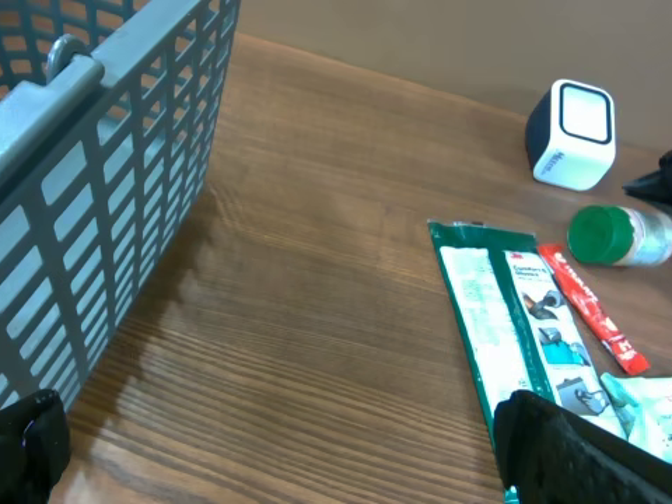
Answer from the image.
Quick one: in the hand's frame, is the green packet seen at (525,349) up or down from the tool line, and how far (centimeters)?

You'd move 19.8 cm down.

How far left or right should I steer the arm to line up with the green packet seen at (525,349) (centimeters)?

Best guess: 22.5 cm right.

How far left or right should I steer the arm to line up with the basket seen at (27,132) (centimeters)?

Best guess: 7.5 cm left.

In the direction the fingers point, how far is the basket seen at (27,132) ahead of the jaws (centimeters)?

It's 6.2 cm.

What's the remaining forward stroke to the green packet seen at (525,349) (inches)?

Close to 10.8 in.

